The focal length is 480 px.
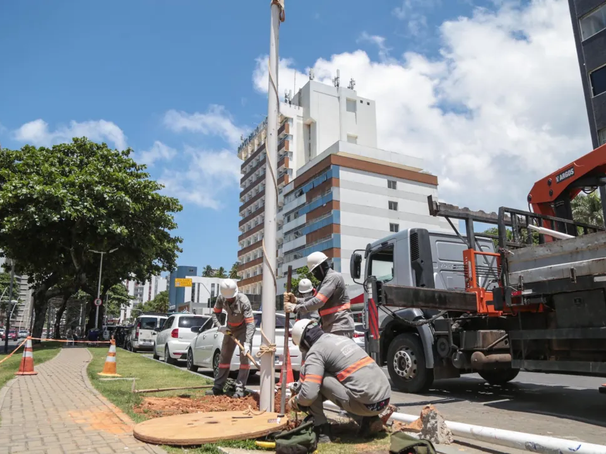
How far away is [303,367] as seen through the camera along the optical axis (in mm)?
4522

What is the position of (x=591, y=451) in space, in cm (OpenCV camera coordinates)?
(200, 156, 342)

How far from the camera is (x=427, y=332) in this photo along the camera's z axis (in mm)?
7712

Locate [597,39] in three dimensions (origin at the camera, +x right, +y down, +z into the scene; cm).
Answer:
(1423, -908, 2378)

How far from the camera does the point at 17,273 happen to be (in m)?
27.8

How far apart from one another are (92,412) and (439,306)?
4.79 m

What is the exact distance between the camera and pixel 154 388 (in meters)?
7.71

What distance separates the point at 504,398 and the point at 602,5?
23.6 m

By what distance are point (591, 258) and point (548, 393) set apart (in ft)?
13.0

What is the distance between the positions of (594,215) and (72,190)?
27828 millimetres

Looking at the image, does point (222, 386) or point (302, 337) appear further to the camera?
point (222, 386)

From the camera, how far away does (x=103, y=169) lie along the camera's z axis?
2400 cm

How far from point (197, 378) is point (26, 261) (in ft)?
63.2

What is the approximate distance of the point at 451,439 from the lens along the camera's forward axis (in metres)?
4.49

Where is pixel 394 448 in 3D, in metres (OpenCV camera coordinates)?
(0.70, 1.70, 3.73)

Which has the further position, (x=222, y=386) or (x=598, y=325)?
(x=222, y=386)

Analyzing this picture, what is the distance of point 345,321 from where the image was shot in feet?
20.4

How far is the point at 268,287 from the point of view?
560cm

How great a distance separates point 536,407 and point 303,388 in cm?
426

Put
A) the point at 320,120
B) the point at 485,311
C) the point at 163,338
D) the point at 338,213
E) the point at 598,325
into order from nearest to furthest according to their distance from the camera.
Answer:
the point at 598,325 < the point at 485,311 < the point at 163,338 < the point at 338,213 < the point at 320,120

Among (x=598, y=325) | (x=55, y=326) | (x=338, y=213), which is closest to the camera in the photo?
(x=598, y=325)

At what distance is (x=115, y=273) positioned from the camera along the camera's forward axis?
3014cm
